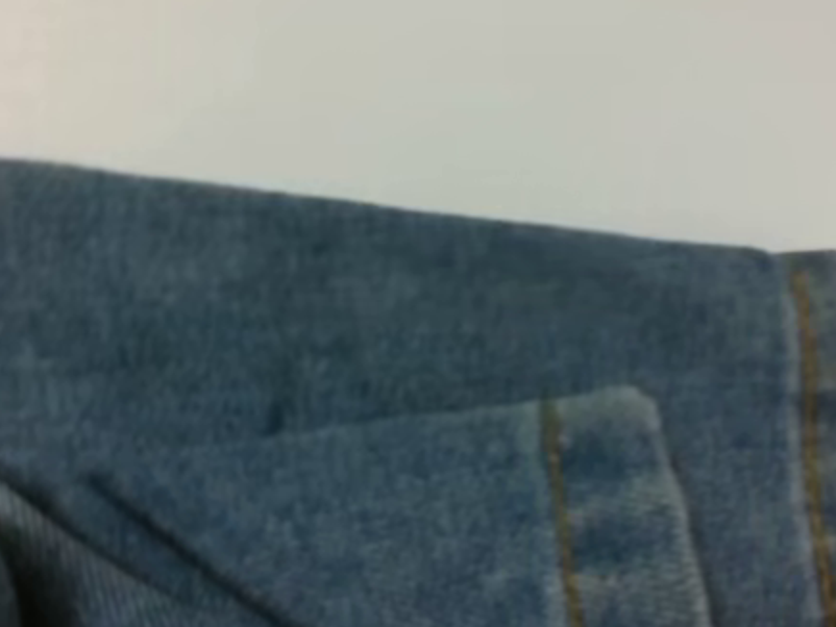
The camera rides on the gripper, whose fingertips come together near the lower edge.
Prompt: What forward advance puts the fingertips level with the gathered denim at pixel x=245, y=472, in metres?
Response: About 0.020 m.

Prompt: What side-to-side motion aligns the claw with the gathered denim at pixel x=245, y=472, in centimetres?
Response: Approximately 2.0 cm to the left.

